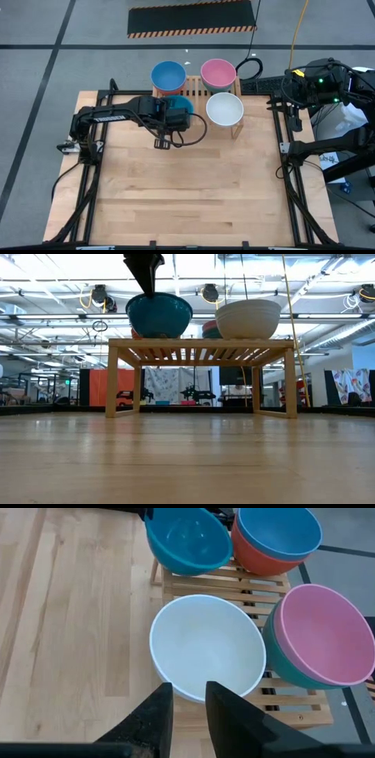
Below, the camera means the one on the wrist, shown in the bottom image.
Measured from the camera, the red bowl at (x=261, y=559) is 414 mm away.
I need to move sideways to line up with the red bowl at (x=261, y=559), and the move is 147 mm to the right.
